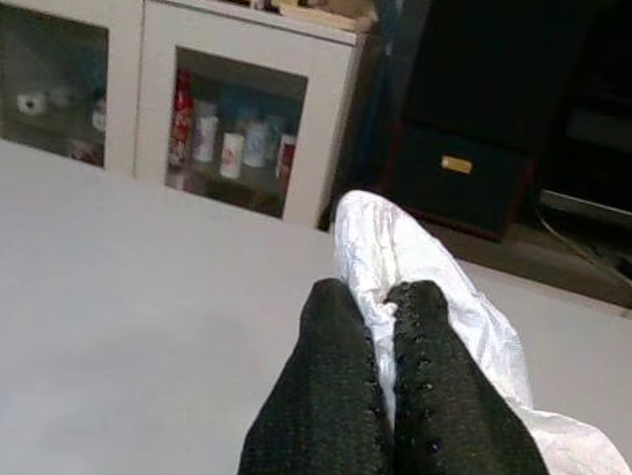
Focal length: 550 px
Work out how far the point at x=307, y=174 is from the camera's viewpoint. approx. 935 mm
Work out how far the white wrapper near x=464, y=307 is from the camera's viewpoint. approx. 109 mm
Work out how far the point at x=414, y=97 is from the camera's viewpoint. approx. 886 mm
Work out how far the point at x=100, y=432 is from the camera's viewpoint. approx. 247 mm
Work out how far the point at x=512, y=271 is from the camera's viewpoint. approx. 886 mm
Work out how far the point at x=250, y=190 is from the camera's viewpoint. approx. 1021 mm
